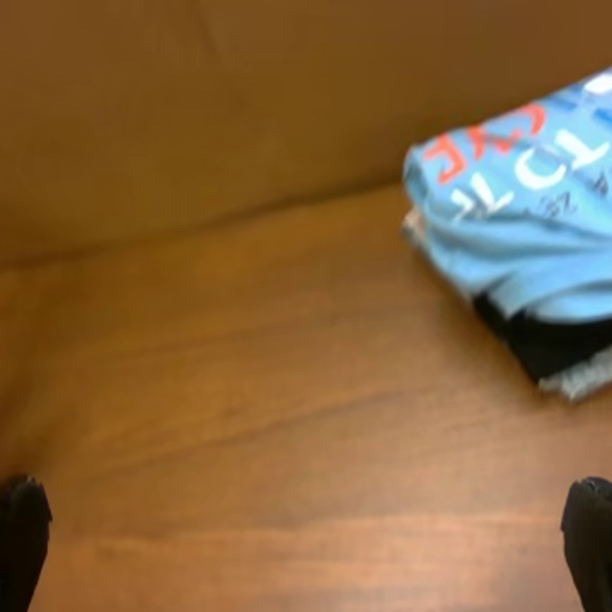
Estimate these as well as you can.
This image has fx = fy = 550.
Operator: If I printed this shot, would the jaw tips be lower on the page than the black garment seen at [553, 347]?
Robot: yes
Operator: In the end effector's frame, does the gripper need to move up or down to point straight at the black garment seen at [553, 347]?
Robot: down
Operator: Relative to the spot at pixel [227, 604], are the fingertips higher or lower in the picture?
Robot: higher
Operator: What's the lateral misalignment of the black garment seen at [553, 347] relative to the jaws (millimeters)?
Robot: right by 194 millimeters
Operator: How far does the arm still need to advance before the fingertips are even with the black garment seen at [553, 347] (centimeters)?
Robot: 30.9 centimeters
